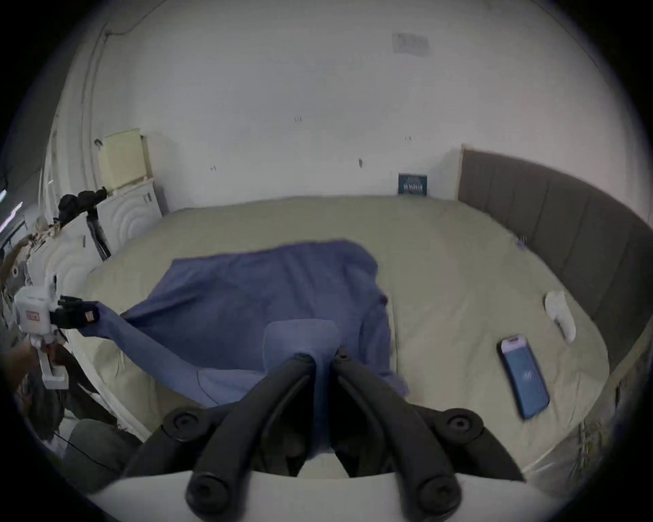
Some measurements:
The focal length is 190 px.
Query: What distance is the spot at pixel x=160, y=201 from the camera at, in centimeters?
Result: 124.2
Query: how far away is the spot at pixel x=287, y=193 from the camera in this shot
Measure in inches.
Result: 44.7
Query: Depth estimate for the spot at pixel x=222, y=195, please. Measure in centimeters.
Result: 118.7
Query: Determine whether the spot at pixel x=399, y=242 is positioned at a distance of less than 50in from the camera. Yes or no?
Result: yes
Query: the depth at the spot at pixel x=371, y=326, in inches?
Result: 11.0
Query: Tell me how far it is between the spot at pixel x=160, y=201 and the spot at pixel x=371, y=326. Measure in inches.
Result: 75.9
